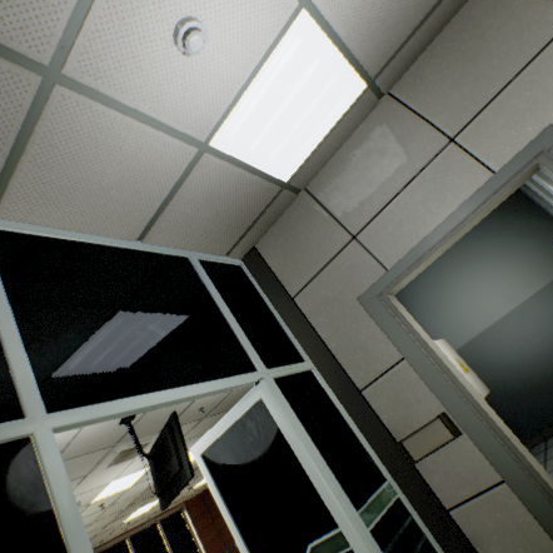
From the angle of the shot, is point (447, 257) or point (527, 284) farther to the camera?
point (447, 257)

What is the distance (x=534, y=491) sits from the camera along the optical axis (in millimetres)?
2548

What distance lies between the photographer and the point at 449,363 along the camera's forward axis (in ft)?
9.92

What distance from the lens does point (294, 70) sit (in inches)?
103

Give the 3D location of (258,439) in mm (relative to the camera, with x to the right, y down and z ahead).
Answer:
(-132, 1168, 2801)

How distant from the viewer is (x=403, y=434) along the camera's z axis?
10.00 ft

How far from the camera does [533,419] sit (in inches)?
225

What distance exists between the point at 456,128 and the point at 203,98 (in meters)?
1.85

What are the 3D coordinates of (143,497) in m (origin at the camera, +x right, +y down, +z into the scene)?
(-3.69, 6.12, 10.68)

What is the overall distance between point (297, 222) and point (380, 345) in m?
1.34

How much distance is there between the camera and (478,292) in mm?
6236

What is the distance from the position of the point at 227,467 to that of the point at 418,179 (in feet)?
8.67

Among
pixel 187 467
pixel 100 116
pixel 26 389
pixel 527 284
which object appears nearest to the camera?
pixel 26 389

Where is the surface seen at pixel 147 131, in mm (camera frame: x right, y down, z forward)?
(-758, -837, 2345)

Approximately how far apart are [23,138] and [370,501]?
9.89ft

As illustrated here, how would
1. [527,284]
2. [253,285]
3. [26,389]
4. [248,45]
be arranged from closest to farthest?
[26,389]
[248,45]
[253,285]
[527,284]

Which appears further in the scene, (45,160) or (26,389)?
(45,160)

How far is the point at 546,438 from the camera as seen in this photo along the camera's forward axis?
5.60 meters

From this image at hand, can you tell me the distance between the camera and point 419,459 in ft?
9.53

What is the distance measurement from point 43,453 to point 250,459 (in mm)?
1655

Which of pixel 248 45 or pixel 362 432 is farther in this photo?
pixel 362 432

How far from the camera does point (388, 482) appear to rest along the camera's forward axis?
2996 mm

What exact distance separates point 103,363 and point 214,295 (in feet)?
4.15
